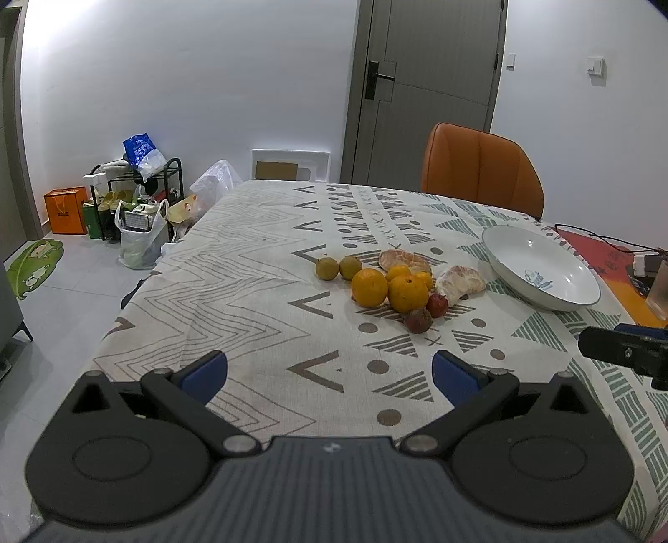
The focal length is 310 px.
[request] On the screen, which way vertically is the white bowl near 541,270 from the rack near 133,176? Up or down? Return JSON.
[reply] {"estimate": "down"}
[request] Compared with the rack near 133,176, is the white bowl near 541,270 on the right or the left in the picture? Return JSON.
[reply] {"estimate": "right"}
[request] Is the 8 centimeters opening of the gripper wide enough for the big orange near 367,285? Return JSON.
[reply] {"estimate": true}
[request] right or left: where does the rack near 133,176 have to go to get to the patterned cloth near 318,364? Return JSON.
[reply] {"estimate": "right"}
[request] Considering only the vertical axis of the image, is the white bowl near 541,270 down or up from the patterned cloth near 318,364? Return JSON.
[reply] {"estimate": "up"}
[request] The rack near 133,176 remains still. In the picture, must the big orange near 367,285 travel down or up to get to it? Return JSON.
[reply] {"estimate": "up"}
[request] If the white bowl near 541,270 were picked up and set down at the big orange near 367,285, which way would it have moved across the image: left or right? Return JSON.
[reply] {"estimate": "left"}
[request] Moving the patterned cloth near 318,364 so it sits at the rack near 133,176: farther from the camera, or closer to the camera? Return JSON.
[reply] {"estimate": "farther"}
